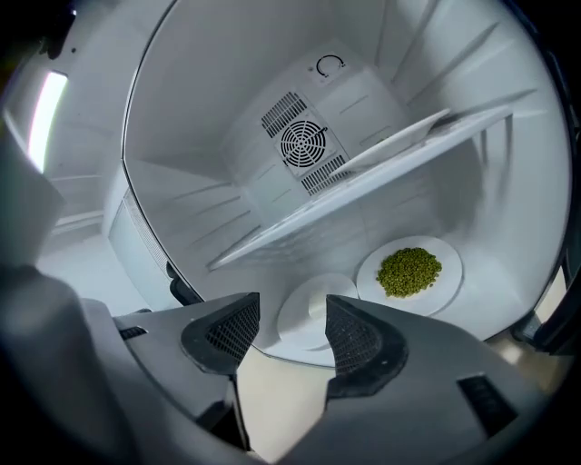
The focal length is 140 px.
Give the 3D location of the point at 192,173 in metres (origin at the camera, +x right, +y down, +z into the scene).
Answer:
(-0.194, -0.110, 0.222)

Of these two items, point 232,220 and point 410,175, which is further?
point 232,220

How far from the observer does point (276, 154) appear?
247 mm

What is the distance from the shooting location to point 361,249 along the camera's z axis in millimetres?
260

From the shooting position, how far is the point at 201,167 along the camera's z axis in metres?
0.24

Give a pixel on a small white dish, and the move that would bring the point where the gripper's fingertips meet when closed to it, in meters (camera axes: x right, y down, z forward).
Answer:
(300, 319), offset (0.021, 0.104, 0.108)

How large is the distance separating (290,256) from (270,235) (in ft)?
0.77

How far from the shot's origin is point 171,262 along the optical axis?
156mm

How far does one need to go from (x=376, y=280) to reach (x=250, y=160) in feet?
1.07

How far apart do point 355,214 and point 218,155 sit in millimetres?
320

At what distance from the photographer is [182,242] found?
0.17 m

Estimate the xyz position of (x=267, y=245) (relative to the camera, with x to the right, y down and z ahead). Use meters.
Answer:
(-0.055, 0.037, 0.304)

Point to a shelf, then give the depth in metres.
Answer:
(300, 219), 0.098 metres

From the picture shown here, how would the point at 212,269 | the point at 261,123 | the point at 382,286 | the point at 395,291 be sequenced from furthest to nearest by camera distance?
the point at 261,123 → the point at 212,269 → the point at 382,286 → the point at 395,291

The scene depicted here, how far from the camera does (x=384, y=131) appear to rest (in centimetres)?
16.2

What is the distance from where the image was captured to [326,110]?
180mm

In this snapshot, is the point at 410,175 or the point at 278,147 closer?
the point at 410,175

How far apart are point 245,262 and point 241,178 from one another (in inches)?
7.43

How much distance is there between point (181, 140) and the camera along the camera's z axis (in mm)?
177
